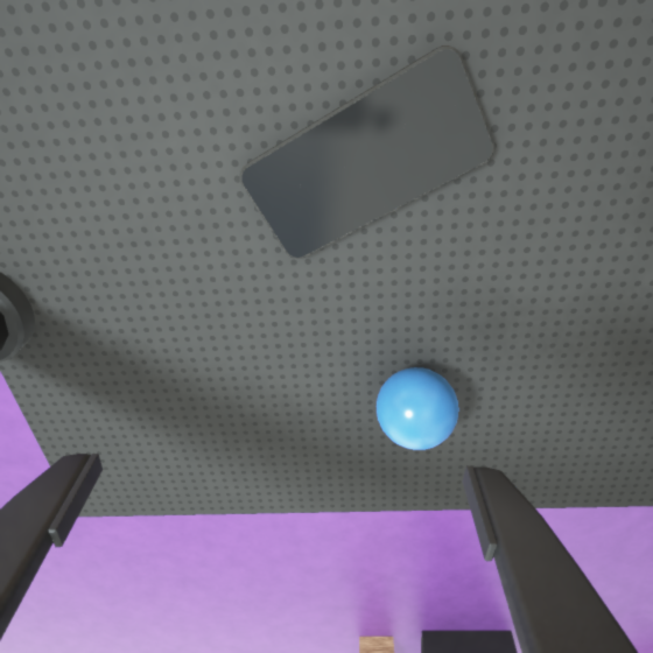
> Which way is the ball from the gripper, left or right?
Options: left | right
right
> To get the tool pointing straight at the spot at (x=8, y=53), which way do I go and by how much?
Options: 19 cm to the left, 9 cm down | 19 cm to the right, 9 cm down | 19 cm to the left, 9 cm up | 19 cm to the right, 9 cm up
19 cm to the left, 9 cm up
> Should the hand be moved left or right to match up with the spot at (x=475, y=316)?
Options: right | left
right
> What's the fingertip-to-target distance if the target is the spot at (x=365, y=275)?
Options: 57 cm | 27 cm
27 cm
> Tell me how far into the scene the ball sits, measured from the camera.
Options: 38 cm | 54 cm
38 cm
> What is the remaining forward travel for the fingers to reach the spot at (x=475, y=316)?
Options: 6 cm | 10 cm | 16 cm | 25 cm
25 cm
